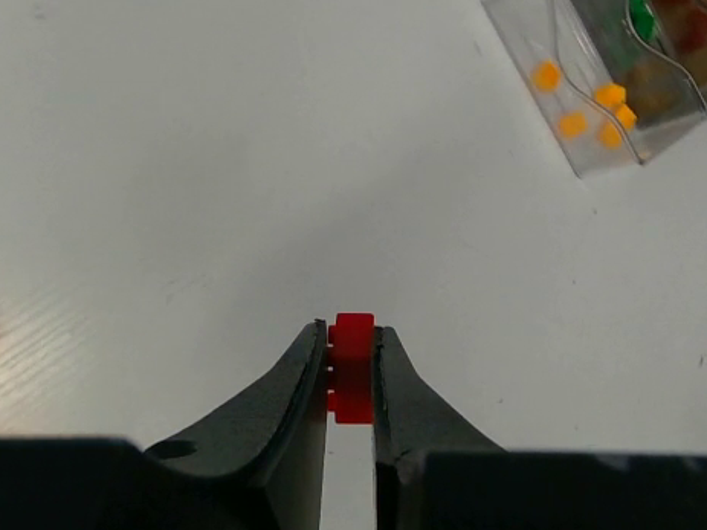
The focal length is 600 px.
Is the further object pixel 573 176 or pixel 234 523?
pixel 573 176

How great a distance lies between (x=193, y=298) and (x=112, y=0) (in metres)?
0.18

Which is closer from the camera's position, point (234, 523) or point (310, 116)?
point (234, 523)

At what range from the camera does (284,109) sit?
37.3 cm

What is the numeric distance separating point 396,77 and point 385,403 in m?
0.34

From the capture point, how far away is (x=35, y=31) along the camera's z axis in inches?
12.96

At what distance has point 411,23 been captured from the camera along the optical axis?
40.9cm

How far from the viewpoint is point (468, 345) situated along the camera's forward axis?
402 mm

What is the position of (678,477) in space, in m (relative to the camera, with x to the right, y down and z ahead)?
(0.018, 0.012, 0.033)

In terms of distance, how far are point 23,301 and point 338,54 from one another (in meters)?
0.24

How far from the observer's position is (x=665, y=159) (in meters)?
0.48

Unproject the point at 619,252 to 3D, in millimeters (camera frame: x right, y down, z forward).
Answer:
(206, -9, 454)

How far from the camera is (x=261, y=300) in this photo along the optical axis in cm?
35.8

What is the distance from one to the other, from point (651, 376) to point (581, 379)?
69mm

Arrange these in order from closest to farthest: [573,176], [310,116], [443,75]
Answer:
[310,116] → [443,75] → [573,176]

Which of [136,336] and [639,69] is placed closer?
[136,336]

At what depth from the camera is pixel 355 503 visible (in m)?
0.37

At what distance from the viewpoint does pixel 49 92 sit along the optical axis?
0.33 m

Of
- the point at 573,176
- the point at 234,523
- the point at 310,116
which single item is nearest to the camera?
the point at 234,523

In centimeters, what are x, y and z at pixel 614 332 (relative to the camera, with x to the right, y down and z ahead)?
(19.8, 5.1, 44.5)

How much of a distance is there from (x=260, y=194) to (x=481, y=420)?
20.9 centimetres

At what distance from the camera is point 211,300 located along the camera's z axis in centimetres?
34.8

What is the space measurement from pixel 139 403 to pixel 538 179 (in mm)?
306
